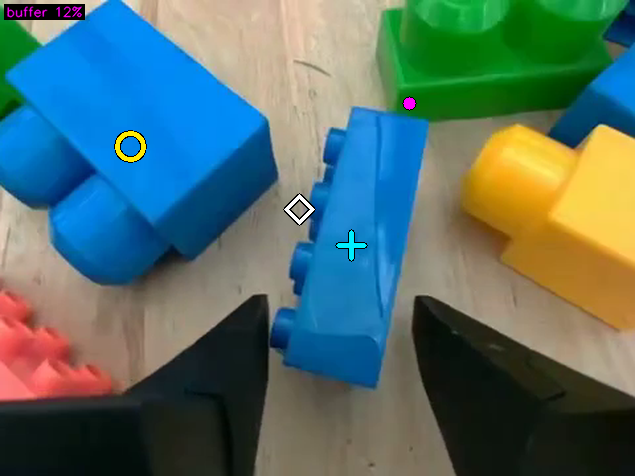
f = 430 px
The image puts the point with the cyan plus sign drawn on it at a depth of 9 cm.
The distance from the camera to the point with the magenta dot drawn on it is 13 cm.
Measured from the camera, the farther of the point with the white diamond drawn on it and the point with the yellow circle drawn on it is the point with the white diamond drawn on it.
